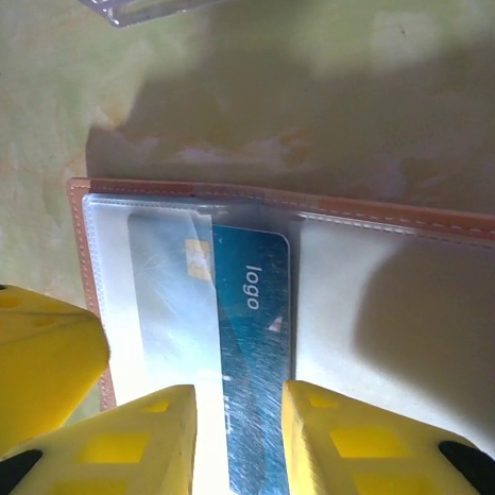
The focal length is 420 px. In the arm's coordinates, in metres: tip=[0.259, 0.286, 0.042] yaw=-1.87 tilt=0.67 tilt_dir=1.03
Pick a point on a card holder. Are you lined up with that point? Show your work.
Card holder: pixel (430, 311)
Going straight down, the gripper lands at: (279, 367)
Gap right in the picture ≈ 0.032 m
Gap up in the picture ≈ 0.021 m
Picture right, in the arm's axes = (cos(yaw), sin(yaw)) = (cos(-1.87), sin(-1.87)) = (-0.295, -0.956)
Picture up, in the arm's axes = (-sin(yaw), cos(yaw)) = (0.956, -0.295)
Move = gap right · picture right + gap up · picture up = 0.032 · (-0.295, -0.956) + 0.021 · (0.956, -0.295) = (0.011, -0.037) m
Target = tip + move = (0.259, 0.286) + (0.011, -0.037) = (0.270, 0.249) m
Length of the move = √(0.011² + (-0.037)²) = 0.039 m
Lined up (within 0.02 m)? 0.039 ≥ 0.02, so no
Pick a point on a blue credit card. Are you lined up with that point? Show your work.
Blue credit card: pixel (251, 258)
Going straight down, the gripper lands at: (279, 367)
Gap right in the picture ≈ -0.007 m
Gap up in the picture ≈ 0.029 m
Picture right, in the arm's axes = (cos(yaw), sin(yaw)) = (cos(-1.87), sin(-1.87)) = (-0.295, -0.956)
Picture up, in the arm's axes = (-sin(yaw), cos(yaw)) = (0.956, -0.295)
Move = gap right · picture right + gap up · picture up = -0.007 · (-0.295, -0.956) + 0.029 · (0.956, -0.295) = (0.030, -0.002) m
Target = tip + move = (0.259, 0.286) + (0.030, -0.002) = (0.289, 0.284) m
Length of the move = √(0.030² + (-0.002)²) = 0.030 m
Lined up (within 0.02 m)? 0.030 ≥ 0.02, so no
